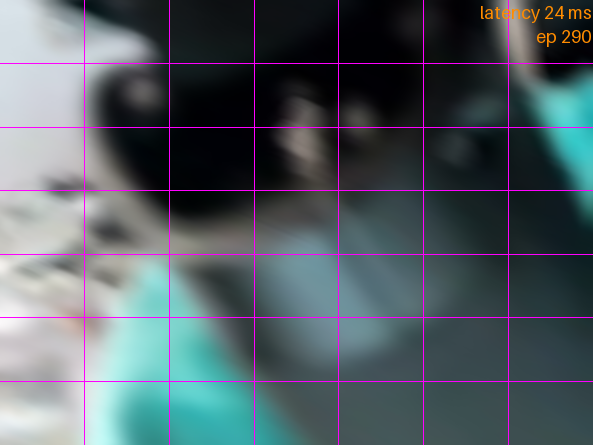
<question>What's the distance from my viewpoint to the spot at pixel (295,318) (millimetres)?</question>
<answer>65 mm</answer>
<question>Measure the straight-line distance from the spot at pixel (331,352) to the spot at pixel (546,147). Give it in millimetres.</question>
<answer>28 mm</answer>
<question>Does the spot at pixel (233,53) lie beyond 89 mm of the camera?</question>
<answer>No</answer>
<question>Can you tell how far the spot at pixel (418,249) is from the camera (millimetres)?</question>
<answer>61 mm</answer>
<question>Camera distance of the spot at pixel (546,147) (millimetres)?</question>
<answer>64 mm</answer>
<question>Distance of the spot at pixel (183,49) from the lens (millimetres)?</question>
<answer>61 mm</answer>
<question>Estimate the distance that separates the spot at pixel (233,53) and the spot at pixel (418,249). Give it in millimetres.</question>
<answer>24 mm</answer>
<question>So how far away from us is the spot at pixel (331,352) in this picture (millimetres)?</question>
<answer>67 mm</answer>
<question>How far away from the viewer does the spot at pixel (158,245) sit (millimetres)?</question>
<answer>65 mm</answer>
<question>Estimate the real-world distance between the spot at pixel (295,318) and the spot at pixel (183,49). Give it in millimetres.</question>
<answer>26 mm</answer>
